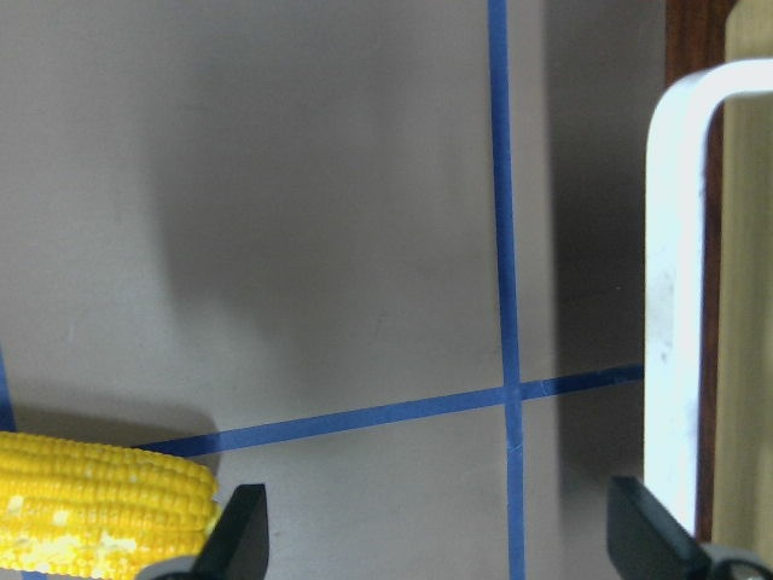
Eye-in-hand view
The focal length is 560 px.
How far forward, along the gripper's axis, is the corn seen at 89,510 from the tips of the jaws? Roughly 0.050 m.
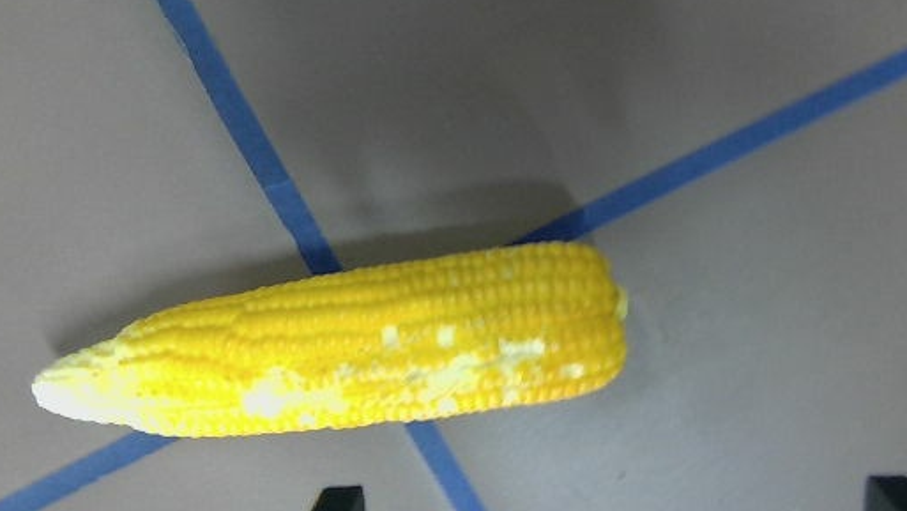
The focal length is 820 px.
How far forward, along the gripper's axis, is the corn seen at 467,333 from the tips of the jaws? Roughly 0.087 m.
